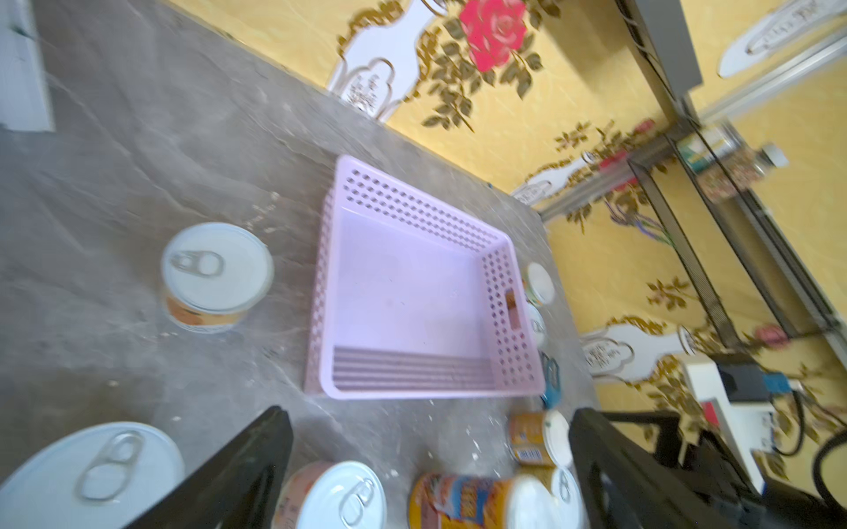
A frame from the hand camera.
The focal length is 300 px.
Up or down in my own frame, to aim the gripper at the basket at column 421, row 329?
Down.
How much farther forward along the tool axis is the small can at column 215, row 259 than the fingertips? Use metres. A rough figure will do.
0.15 m.
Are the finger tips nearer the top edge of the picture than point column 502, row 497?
Yes.
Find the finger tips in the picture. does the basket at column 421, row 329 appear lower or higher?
Higher.
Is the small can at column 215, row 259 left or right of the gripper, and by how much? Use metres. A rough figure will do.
0.17 m left.
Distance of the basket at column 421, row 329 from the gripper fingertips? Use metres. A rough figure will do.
0.34 m.
